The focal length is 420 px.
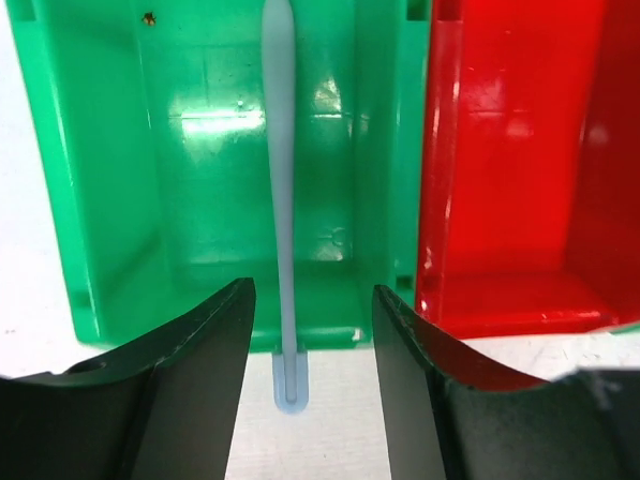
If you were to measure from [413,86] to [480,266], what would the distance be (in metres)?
0.133

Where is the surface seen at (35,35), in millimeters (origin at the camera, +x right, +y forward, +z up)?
(-80, 119, 58)

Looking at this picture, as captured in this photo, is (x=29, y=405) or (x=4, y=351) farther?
(x=4, y=351)

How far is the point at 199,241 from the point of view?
0.718 ft

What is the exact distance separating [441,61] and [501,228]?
12.5 cm

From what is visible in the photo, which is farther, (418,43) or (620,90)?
(620,90)

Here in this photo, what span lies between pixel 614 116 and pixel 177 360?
21.6 cm

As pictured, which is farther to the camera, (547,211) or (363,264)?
(547,211)

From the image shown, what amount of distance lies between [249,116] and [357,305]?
104 mm

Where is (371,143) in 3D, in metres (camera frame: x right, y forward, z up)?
(0.021, 0.168, 0.039)

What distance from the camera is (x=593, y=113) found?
206mm

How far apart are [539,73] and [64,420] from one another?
0.759ft

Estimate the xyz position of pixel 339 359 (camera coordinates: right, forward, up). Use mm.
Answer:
(12, 249, -71)

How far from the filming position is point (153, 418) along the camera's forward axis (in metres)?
0.067

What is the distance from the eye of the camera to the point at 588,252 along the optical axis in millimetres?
214

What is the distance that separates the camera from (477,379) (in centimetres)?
6.7

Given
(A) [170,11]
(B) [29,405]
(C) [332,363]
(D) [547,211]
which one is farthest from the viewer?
(C) [332,363]

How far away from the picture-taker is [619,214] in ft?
0.631

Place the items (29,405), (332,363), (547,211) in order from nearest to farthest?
(29,405), (547,211), (332,363)

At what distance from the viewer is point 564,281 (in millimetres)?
222

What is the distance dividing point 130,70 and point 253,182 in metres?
0.072

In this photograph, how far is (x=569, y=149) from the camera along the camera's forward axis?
21.6cm

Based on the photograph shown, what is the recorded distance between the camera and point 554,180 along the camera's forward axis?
0.220m
